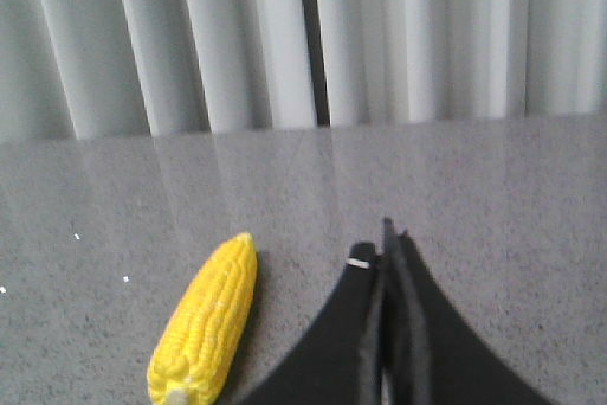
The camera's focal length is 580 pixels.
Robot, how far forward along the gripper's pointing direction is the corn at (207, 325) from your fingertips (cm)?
21.7
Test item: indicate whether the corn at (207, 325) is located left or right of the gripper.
left
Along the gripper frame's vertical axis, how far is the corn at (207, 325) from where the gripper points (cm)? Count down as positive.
18.8
